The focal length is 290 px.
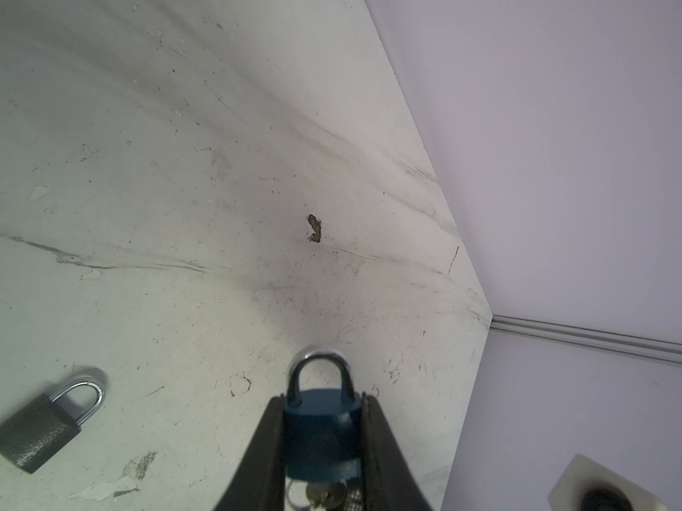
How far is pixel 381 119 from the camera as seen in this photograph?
41.7cm

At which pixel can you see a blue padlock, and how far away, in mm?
[321, 435], 76 mm

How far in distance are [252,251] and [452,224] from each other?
17.58 inches

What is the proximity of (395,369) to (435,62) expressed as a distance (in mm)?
434

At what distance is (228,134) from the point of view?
0.835 feet

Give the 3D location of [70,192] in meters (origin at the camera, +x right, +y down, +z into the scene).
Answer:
(-0.178, -0.039, 0.178)

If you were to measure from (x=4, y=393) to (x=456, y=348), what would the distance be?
2.119 ft

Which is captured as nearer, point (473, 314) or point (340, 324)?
point (340, 324)

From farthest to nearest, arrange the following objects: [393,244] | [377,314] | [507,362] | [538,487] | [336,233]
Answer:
[507,362] > [538,487] > [393,244] > [377,314] > [336,233]

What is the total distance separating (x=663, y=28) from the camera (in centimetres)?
30.9

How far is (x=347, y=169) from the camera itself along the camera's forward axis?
0.368m

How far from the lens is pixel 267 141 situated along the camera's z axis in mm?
284

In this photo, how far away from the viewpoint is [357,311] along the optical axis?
0.388m

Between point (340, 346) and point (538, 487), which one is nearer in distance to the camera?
point (340, 346)

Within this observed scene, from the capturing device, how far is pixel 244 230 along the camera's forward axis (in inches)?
10.54

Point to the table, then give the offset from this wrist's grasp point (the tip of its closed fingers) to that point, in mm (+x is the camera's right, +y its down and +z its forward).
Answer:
(143,176), offset (-143, -105, 113)

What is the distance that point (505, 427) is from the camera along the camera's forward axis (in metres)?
0.666

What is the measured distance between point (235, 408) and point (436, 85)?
48.4 centimetres

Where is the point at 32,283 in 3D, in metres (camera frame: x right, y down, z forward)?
(-0.191, 0.016, 0.167)
